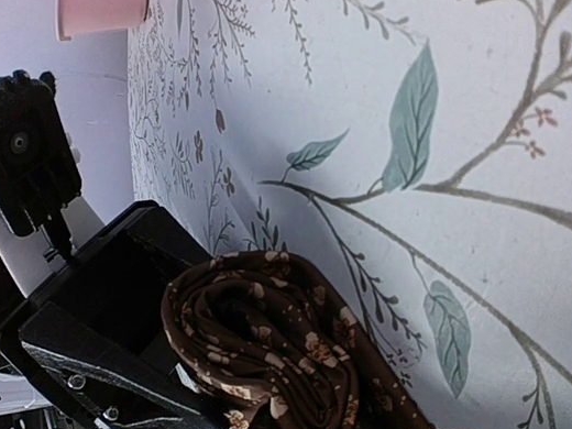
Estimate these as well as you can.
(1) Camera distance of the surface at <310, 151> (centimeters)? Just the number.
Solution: 9.5
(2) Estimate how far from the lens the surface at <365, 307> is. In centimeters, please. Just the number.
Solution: 8.5
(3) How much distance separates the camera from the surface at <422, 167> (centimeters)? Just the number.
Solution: 6.3
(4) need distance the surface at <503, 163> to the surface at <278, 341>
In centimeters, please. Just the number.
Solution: 6.7
